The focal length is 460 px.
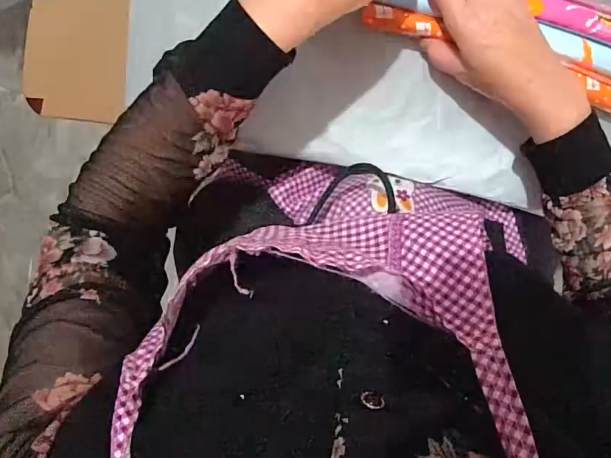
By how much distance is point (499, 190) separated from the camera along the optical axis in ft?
1.307

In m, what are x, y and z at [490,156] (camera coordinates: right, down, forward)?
(0.167, -0.064, 0.383)

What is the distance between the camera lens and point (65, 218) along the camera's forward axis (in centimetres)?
29.0

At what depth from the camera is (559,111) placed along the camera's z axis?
0.285 metres

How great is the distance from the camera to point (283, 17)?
0.849 ft

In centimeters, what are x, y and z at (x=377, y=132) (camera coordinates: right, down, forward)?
(6.3, -8.5, 39.0)

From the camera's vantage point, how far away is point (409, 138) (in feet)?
1.274

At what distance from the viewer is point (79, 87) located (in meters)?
0.405

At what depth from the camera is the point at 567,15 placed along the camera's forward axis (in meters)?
0.305

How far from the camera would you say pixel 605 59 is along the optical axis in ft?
1.033

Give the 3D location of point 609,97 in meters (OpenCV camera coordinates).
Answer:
(0.269, -0.115, 0.326)

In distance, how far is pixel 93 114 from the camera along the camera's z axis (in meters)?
0.413
